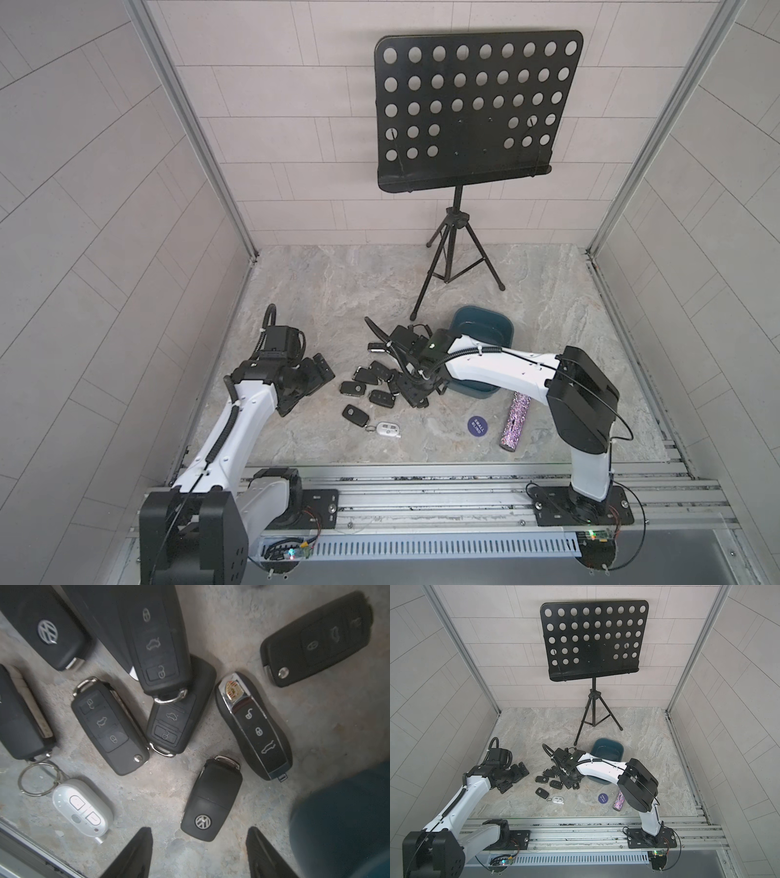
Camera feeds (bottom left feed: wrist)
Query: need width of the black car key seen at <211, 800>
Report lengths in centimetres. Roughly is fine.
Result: Probably around 3 centimetres.
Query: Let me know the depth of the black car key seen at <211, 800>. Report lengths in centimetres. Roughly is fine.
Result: I'd estimate 13 centimetres.
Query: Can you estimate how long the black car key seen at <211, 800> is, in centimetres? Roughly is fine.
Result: Probably 7 centimetres.
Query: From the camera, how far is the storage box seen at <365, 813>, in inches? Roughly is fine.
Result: The camera is 4 inches from the storage box seen at <365, 813>.
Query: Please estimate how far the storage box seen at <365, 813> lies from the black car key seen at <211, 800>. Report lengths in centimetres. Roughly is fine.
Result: Roughly 10 centimetres.
